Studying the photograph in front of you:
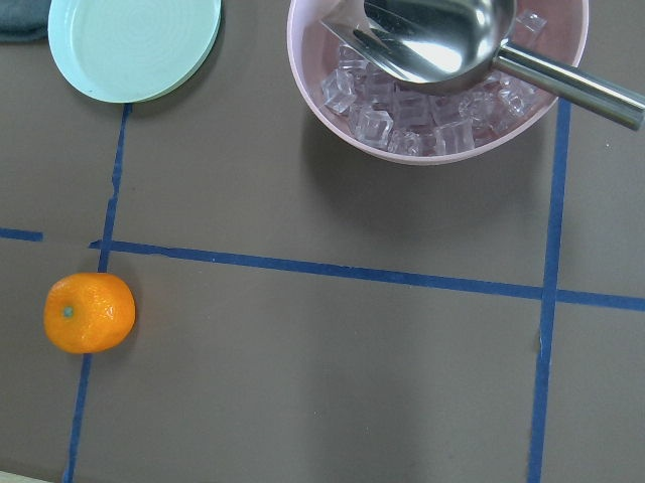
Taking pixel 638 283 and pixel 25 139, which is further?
pixel 25 139

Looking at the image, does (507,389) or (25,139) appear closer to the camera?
(507,389)

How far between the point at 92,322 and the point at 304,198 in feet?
0.689

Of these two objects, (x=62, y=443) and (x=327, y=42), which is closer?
(x=327, y=42)

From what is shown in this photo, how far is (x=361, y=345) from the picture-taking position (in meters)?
0.399

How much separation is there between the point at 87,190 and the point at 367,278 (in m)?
0.292

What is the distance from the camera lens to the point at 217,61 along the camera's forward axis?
45.1 cm

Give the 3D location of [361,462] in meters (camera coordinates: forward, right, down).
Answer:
(0.390, 0.032, 0.187)

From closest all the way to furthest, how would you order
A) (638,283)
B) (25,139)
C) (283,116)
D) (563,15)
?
(563,15)
(638,283)
(283,116)
(25,139)

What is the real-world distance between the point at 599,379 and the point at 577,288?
7.2cm

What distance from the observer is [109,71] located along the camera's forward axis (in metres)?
0.467

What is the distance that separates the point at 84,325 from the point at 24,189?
0.608 feet

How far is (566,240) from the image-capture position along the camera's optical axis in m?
0.376

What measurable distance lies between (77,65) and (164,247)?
0.212m

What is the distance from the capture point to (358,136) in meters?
0.367

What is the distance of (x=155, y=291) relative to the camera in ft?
1.442

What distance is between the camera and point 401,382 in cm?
39.0

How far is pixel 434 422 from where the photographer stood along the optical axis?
382 mm

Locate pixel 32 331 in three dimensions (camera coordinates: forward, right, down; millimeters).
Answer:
(460, -288, 91)

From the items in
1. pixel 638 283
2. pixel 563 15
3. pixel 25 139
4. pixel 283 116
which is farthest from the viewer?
pixel 25 139

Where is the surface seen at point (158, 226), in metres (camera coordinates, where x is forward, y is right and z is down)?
(0.445, -0.157, -0.012)

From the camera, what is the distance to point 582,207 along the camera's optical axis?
376mm

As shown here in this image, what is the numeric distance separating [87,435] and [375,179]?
0.361 metres
